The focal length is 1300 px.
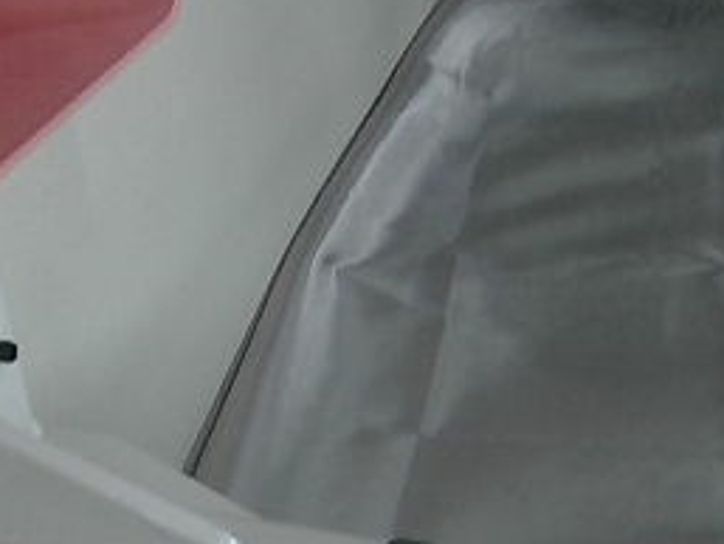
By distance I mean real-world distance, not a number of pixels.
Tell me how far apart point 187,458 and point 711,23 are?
775 millimetres

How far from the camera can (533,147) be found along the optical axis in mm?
1087

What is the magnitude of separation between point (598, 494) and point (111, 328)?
0.298m

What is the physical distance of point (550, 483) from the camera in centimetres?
76.2

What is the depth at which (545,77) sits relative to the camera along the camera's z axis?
1.198 metres

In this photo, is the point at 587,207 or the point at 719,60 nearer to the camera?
the point at 587,207

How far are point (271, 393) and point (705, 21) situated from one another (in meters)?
0.699

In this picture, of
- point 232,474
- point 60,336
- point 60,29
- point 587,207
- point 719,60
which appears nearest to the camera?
point 60,29

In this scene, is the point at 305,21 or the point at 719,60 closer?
the point at 305,21

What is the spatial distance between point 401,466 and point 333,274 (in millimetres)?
172

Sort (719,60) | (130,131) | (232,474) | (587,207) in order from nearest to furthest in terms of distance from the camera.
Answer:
(130,131), (232,474), (587,207), (719,60)

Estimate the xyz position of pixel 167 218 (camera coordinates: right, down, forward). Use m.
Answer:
(-0.105, -0.029, 0.699)

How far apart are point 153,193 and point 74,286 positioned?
0.094 metres

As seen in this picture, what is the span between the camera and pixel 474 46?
3.944 feet

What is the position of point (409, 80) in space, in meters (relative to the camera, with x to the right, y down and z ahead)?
(0.038, -0.159, 1.095)

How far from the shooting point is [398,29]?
110.3cm

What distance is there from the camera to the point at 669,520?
2.417ft

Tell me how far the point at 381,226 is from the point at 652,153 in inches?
10.29

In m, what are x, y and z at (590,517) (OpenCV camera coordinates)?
(0.126, 0.137, 0.738)

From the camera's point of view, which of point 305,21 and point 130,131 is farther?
point 305,21

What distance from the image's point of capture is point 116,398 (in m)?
0.655

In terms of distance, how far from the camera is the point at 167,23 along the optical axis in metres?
0.435

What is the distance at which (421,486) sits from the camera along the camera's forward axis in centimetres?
75.7
